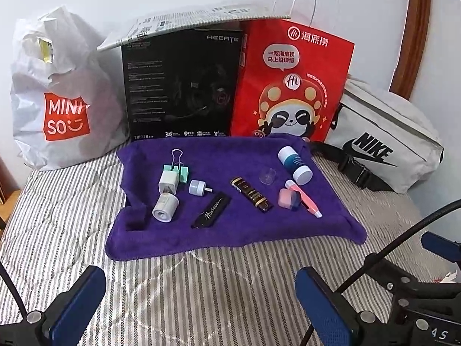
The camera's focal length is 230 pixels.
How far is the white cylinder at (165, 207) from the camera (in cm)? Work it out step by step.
Actual span ≈ 4.2 cm
Edge pixels: (159, 221), (172, 194)
Span in the image = √((172 − 159)² + (221 − 194)²) = 30 px
Depth = focal length × actual span / span in the image = 230 × 4.2 / 30 = 32.2 cm
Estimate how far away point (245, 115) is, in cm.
41.6
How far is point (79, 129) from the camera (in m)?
0.33
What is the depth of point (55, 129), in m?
0.32
